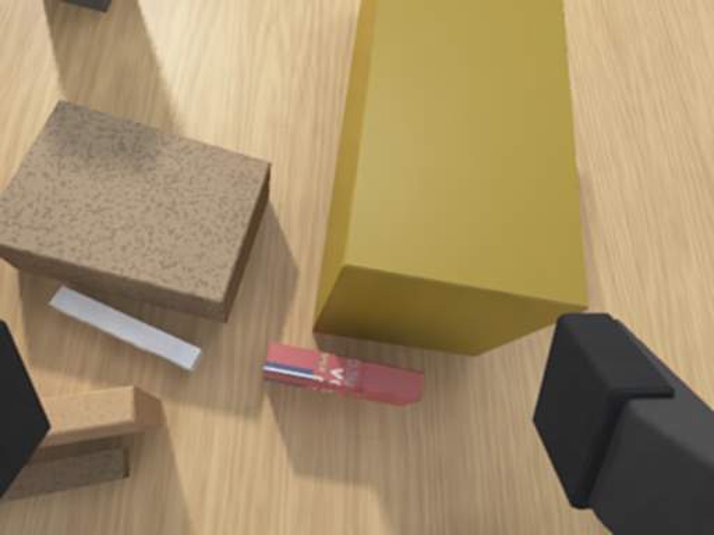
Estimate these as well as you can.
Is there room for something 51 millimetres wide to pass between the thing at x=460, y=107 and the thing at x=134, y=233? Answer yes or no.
No.
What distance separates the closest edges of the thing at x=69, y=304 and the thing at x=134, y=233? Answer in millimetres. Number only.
4
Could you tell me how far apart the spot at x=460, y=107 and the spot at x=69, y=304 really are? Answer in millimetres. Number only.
184
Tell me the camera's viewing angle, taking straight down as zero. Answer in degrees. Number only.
24
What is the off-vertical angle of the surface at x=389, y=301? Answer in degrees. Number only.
0
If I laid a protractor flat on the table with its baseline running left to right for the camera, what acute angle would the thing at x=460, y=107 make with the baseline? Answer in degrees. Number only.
84
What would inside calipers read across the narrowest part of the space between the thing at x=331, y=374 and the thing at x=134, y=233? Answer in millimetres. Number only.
25
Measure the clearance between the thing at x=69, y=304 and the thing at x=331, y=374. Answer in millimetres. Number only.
29
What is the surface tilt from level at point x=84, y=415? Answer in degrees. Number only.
0
